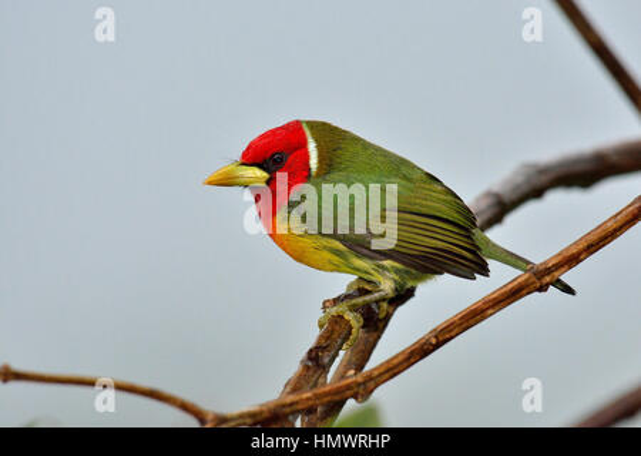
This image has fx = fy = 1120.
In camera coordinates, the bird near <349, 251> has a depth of 0.39 m.
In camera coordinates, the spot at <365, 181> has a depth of 0.40 m.
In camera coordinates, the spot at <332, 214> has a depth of 0.39 m.
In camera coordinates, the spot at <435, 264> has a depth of 0.37 m.
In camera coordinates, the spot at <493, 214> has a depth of 0.44 m.
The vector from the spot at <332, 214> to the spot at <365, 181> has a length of 0.02 m.
